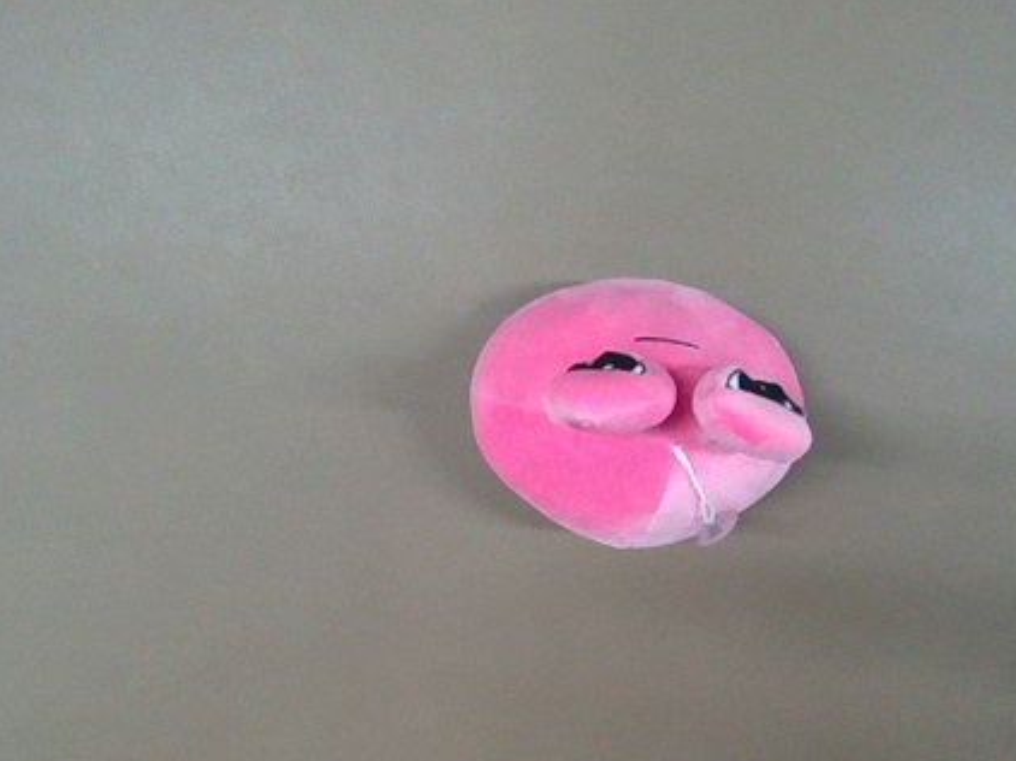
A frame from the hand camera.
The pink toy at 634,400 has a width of sixteen centimetres.
